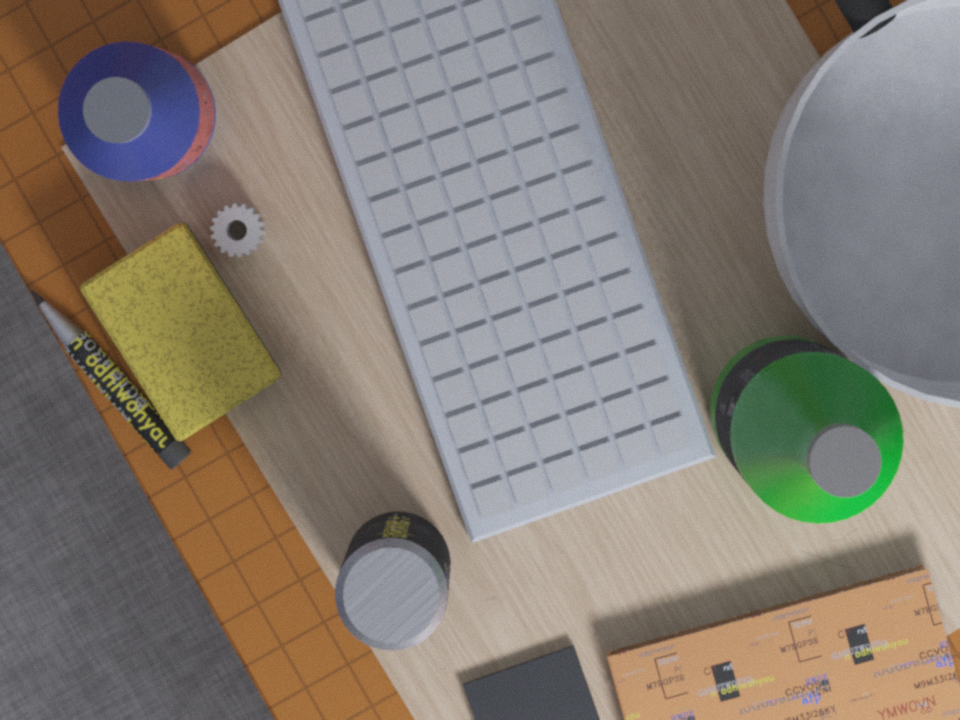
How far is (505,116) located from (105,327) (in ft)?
0.735

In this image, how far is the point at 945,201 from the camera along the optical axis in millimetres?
1777

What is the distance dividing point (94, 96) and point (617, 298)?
0.303m

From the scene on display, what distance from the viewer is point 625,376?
69.66 inches

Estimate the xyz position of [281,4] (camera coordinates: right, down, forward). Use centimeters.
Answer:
(-9.9, -17.7, 176.3)

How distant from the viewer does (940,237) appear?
1.778 metres

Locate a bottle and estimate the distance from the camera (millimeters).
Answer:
(136, 112), 1612 millimeters

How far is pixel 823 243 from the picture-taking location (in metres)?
1.778

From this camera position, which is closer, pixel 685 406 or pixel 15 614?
pixel 685 406

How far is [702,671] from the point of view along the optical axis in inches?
69.95

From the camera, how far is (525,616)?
1793 millimetres

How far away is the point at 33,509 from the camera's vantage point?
2.594 metres

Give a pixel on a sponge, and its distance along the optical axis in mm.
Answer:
[181,331], 1752 mm

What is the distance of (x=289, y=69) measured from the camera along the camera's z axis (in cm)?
177.8

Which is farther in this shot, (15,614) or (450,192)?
(15,614)

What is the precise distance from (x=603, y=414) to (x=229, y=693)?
0.891 metres

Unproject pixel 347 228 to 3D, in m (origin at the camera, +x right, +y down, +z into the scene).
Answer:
(-0.067, -0.066, 1.782)

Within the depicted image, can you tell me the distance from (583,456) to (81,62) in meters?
0.323
